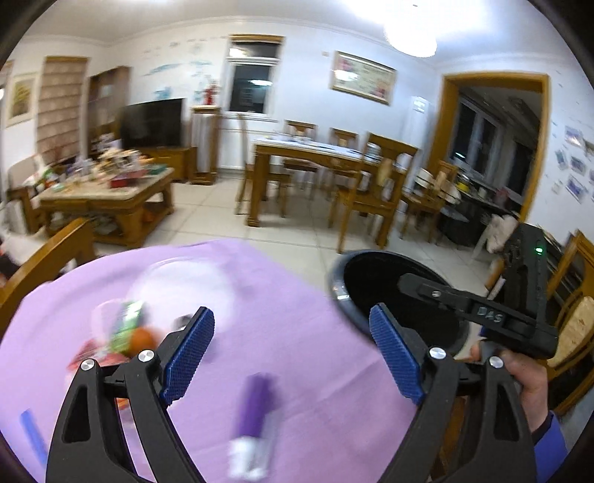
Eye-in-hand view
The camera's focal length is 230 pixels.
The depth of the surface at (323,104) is 3.06 m.
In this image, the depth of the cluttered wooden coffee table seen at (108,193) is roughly 1.35 m.
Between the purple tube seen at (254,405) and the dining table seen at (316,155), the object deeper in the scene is the dining table.
